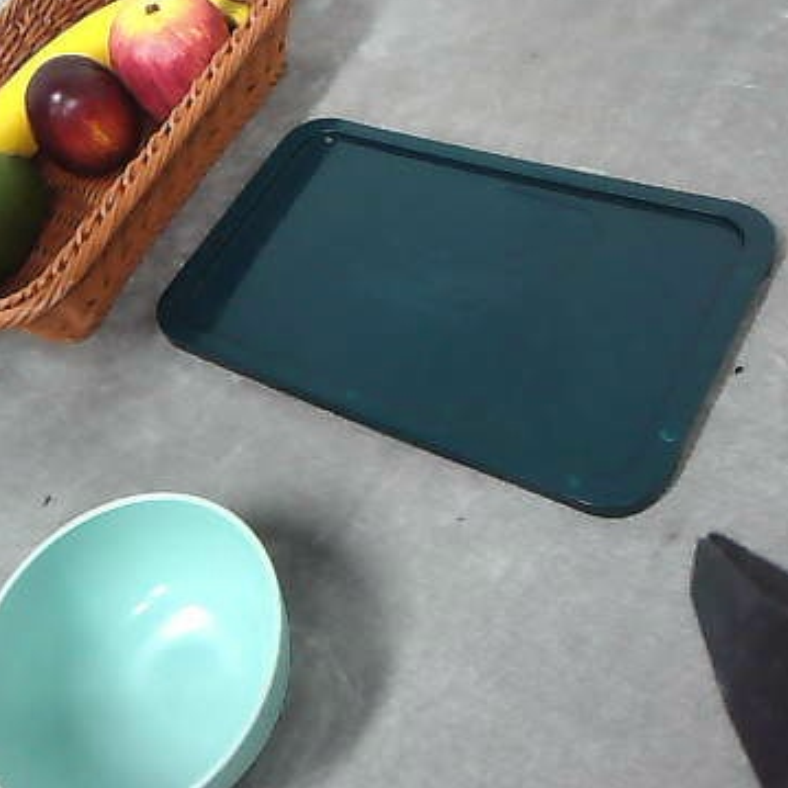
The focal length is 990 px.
[request] What's the offset between my fingertips and the teal bowl @ (128, 657), per axis of my own frame?
[reply] To get to the teal bowl @ (128, 657): 8.1 cm to the left, 19.5 cm down and 22.0 cm forward.
[request] The dark green tray @ (527, 321) closer than 14 cm to the fingertips? Yes or no?
[reply] No
